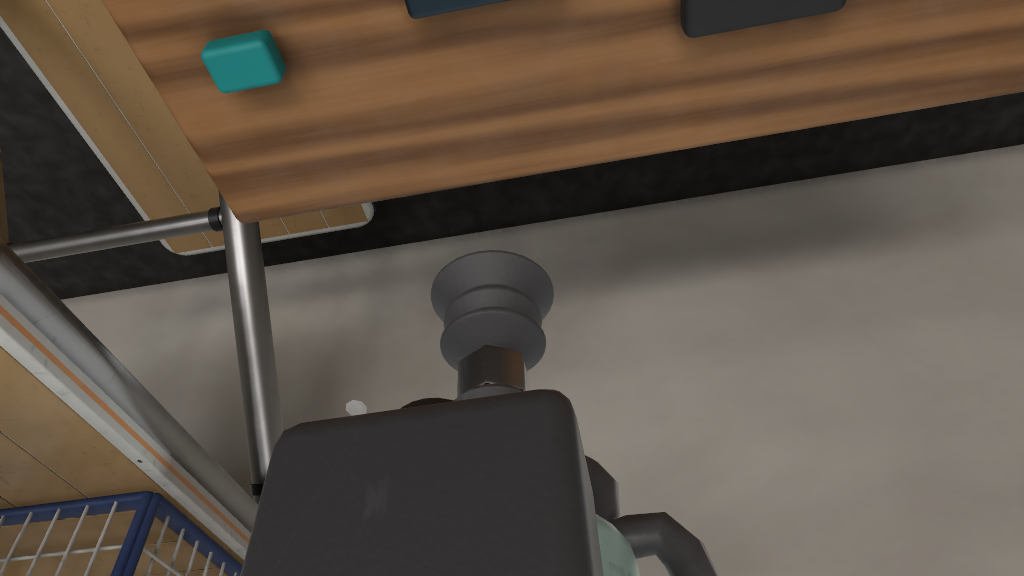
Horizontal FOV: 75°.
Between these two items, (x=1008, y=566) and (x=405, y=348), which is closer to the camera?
(x=1008, y=566)

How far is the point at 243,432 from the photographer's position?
56.02 inches

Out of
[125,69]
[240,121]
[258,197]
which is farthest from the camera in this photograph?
[125,69]

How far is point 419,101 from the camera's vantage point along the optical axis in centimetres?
61.7

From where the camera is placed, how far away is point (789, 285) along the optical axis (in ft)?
4.688

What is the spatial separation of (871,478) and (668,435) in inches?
13.21

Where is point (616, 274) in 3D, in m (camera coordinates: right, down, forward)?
(0.242, -0.031, 1.547)

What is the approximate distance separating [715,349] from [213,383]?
1.122 m

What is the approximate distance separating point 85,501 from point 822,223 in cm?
148.4

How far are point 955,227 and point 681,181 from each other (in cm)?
59.7

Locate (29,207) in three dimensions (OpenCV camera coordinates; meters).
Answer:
(-1.193, -0.199, 1.649)

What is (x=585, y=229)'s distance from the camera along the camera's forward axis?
66.00 inches

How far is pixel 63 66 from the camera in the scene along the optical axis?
1.248m

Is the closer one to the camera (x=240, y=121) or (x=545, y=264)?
(x=240, y=121)

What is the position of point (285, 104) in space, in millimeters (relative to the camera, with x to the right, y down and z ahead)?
(-209, -169, 615)

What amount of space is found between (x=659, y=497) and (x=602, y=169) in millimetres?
799

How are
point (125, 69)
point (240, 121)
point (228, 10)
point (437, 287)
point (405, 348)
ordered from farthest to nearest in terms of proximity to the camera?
1. point (405, 348)
2. point (125, 69)
3. point (240, 121)
4. point (228, 10)
5. point (437, 287)

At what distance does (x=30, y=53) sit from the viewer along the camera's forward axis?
1228 millimetres

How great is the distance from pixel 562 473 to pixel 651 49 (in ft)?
1.924

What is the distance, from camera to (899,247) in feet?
4.746

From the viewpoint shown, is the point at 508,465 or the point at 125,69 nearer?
the point at 508,465

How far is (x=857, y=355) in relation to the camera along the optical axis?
4.192 ft

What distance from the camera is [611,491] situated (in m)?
0.099
